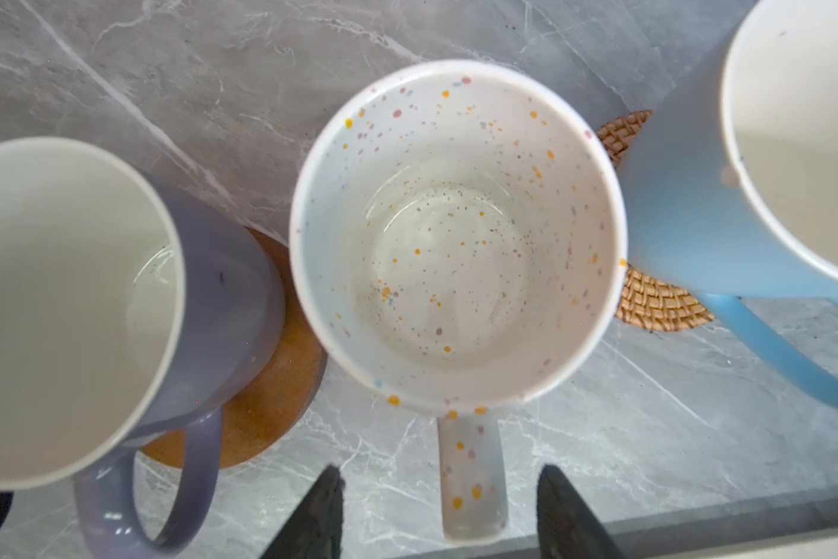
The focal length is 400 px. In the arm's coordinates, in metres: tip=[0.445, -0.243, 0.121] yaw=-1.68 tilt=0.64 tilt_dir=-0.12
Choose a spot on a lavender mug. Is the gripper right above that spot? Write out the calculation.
Lavender mug: pixel (47, 384)
Going straight down, the gripper lands at: (437, 472)
Error right in the image ≈ -0.133 m
Error up in the image ≈ 0.019 m
Image right, in the arm's axes = (cos(yaw), sin(yaw)) = (cos(-1.68), sin(-1.68)) = (-0.109, -0.994)
Image up, in the arm's axes = (-sin(yaw), cos(yaw)) = (0.994, -0.109)
Move = error right × image right + error up × image up = -0.133 × (-0.109, -0.994) + 0.019 × (0.994, -0.109) = (0.033, 0.130) m
New position = tip + move = (0.445, -0.243) + (0.033, 0.130) = (0.478, -0.113) m
Distance to move = √(0.033² + 0.130²) = 0.134 m
Lined up (within 0.02 m)? 0.134 ≥ 0.02, so no
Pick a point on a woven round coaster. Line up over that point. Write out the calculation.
Woven round coaster: pixel (658, 307)
Going straight down, the gripper lands at: (437, 472)
Error right in the image ≈ 0.112 m
Error up in the image ≈ 0.046 m
Image right, in the arm's axes = (cos(yaw), sin(yaw)) = (cos(-1.68), sin(-1.68)) = (-0.109, -0.994)
Image up, in the arm's axes = (-sin(yaw), cos(yaw)) = (0.994, -0.109)
Move = error right × image right + error up × image up = 0.112 × (-0.109, -0.994) + 0.046 × (0.994, -0.109) = (0.034, -0.116) m
New position = tip + move = (0.445, -0.243) + (0.034, -0.116) = (0.479, -0.359) m
Distance to move = √(0.034² + (-0.116)²) = 0.121 m
Lined up before moving (within 0.02 m)? 0.121 ≥ 0.02, so no
